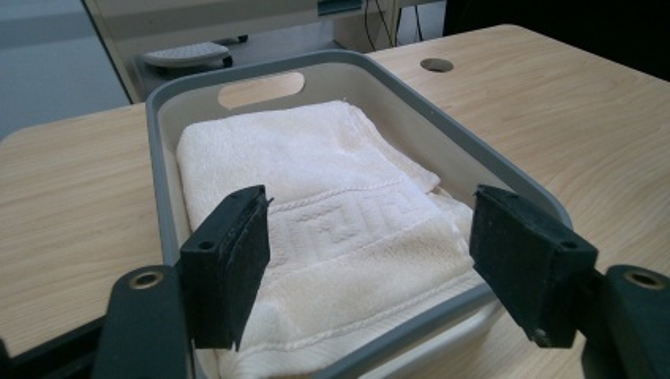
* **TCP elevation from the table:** 13.7 cm
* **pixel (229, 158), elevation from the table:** 6.9 cm
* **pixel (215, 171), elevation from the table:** 6.8 cm
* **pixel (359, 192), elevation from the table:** 5.8 cm
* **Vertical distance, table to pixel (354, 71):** 7.4 cm
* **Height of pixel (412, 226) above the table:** 5.5 cm
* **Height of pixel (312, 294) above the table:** 5.1 cm
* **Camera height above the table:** 22.1 cm
